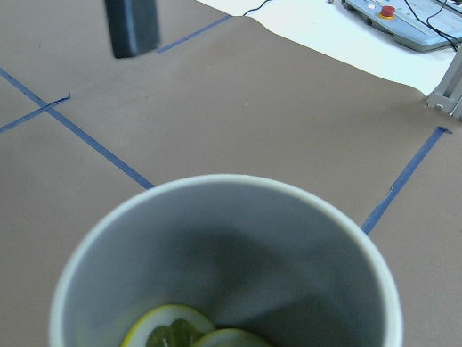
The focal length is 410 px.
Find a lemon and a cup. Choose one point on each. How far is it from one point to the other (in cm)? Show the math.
Lemon: pixel (158, 340), depth: about 11.3 cm
Cup: pixel (251, 251), depth: about 11.6 cm
Gap across the image: about 3.5 cm
Depth gap = 11.6 - 11.3 = 0.3 cm
Total distance = sqrt(gap across the image^2 + depth gap^2) = sqrt(3.5^2 + 0.3^2) = 3.5 cm
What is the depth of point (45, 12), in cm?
75.9
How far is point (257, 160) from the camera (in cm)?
49.4
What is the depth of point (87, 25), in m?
0.73
